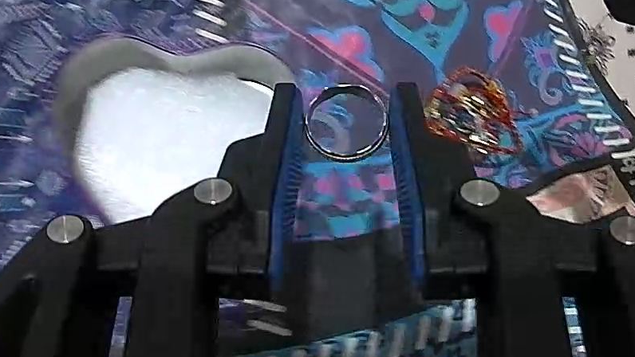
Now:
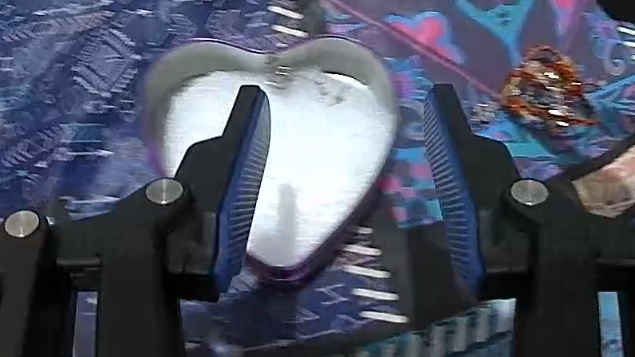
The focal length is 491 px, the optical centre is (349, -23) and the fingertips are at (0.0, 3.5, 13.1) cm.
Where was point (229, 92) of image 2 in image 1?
[146, 90]
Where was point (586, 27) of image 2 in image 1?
[522, 53]
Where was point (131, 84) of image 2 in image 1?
[54, 74]
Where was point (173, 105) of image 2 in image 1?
[92, 98]
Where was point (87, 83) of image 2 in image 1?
[13, 70]
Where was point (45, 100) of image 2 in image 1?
out of view
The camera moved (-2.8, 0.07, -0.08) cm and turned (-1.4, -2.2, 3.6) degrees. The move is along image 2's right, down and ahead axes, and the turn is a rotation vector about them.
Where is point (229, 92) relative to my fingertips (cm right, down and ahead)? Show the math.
Match in image 1: (146, 90)
Lens distortion: too large to triangulate
Depth ≈ 19.0 cm
Right of the camera ≈ -4.8 cm
Down from the camera ≈ 4.7 cm
From the fingertips = (right, down, depth) − fingertips = (-4.8, 4.7, 19.0) − (0.0, 3.5, 13.1) = (-4.8, 1.2, 5.9) cm
Would closing now pinch that exact spot? no
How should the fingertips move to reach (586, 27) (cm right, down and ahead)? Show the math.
Match in image 1: (522, 53)
Lens distortion: too large to triangulate
Depth ≈ 26.4 cm
Right of the camera ≈ 14.0 cm
Down from the camera ≈ 3.0 cm
From the fingertips = (right, down, depth) − fingertips = (14.0, 3.0, 26.4) − (0.0, 3.5, 13.1) = (14.0, -0.5, 13.3) cm
Would closing now pinch that exact spot? no
